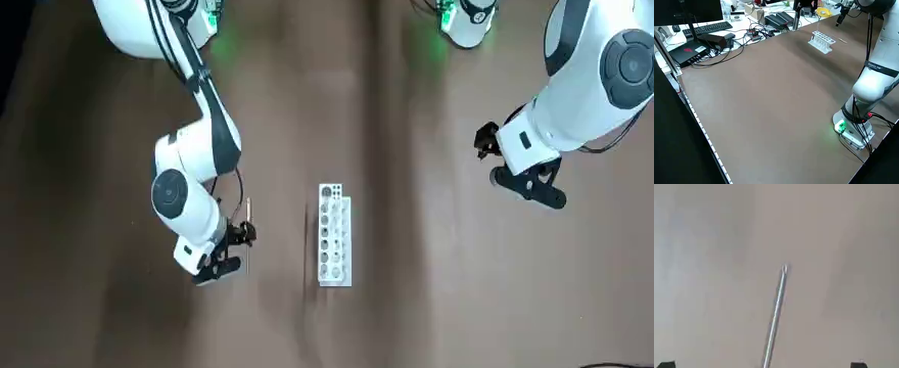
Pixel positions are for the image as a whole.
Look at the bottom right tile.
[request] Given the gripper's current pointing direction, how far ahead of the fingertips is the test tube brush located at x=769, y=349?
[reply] 0.112 meters
